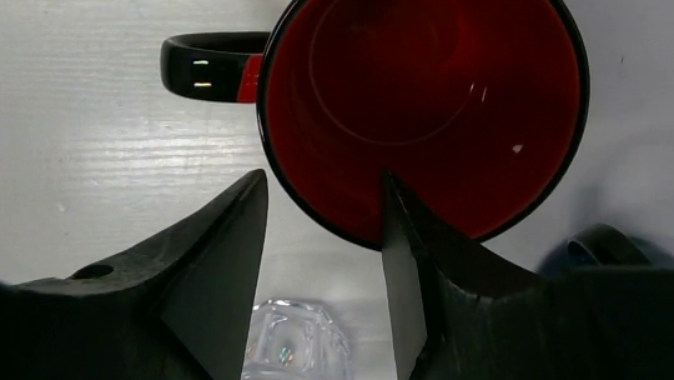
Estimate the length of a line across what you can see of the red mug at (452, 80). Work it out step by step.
Physical size ≈ 8.7 cm
Opposite edges: (271, 165), (575, 23)
Size in the image = √((575 - 271)² + (165 - 23)²) = 336 px
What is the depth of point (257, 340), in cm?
25.0
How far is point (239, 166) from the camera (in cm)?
22.5
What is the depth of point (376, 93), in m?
0.213
